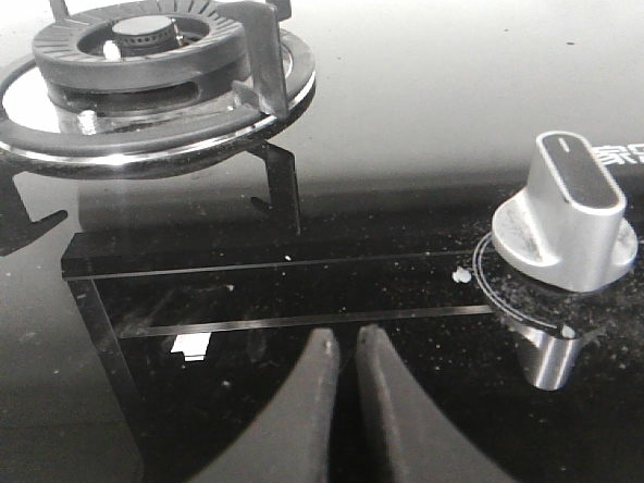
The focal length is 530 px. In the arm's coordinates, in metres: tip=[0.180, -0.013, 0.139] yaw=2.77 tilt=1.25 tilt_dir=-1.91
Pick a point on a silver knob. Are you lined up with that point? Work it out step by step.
Silver knob: at (561, 231)
Going straight down, the gripper lands at: (352, 435)
Error right in the picture: about 0.059 m
Error up in the picture: about 0.042 m
Picture right, in the arm's axes = (cos(yaw), sin(yaw)) = (cos(2.77), sin(2.77)) = (-0.932, 0.363)
Picture up, in the arm's axes = (-sin(yaw), cos(yaw)) = (-0.363, -0.932)
Move = error right * picture right + error up * picture up = 0.059 * (-0.932, 0.363) + 0.042 * (-0.363, -0.932) = (-0.070, -0.018) m
New position = tip + move = (0.180, -0.013) + (-0.070, -0.018) = (0.110, -0.031) m
Length of the move = sqrt((-0.070)^2 + (-0.018)^2) = 0.072 m
Lined up (within 0.02 m)? 0.072 >= 0.02, so no
